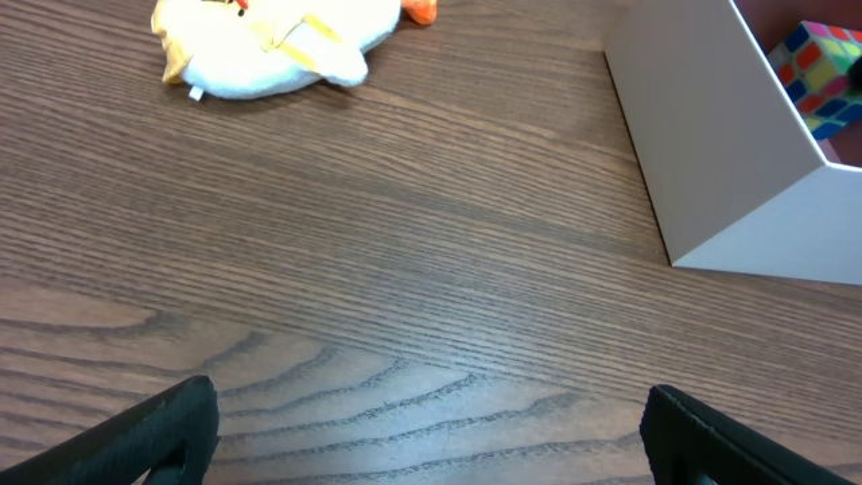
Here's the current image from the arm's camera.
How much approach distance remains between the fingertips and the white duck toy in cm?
about 16.3 centimetres

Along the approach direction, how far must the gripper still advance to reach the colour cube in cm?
about 25.8 centimetres

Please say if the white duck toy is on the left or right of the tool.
left

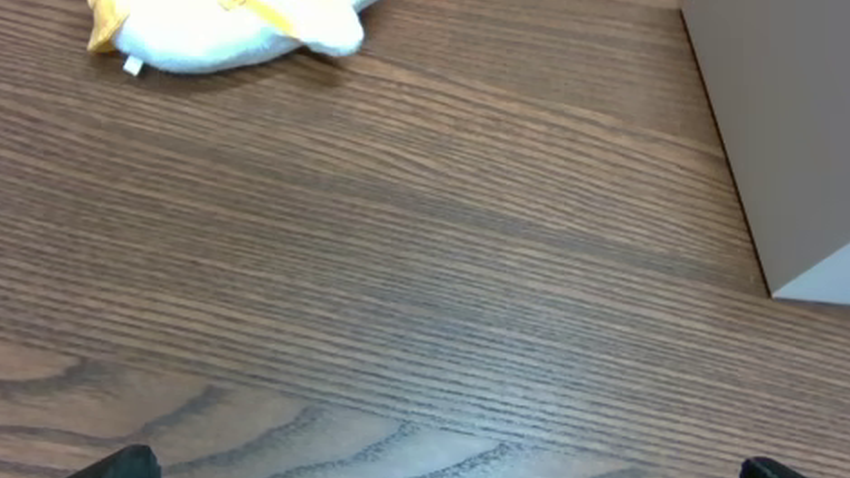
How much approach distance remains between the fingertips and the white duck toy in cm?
about 16.3 centimetres

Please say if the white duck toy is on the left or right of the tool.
left

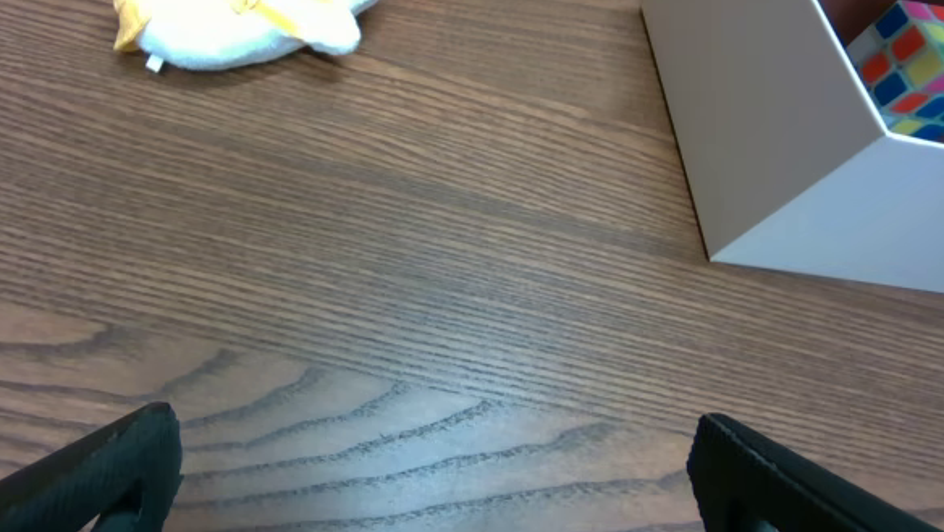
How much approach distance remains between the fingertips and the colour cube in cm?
about 24.5 centimetres

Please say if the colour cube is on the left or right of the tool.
right

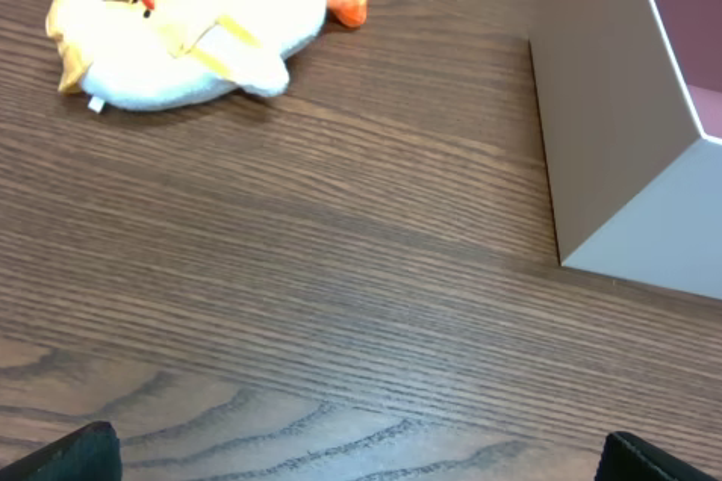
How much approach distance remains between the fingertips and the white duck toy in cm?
about 16.3 centimetres

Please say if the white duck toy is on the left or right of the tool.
left

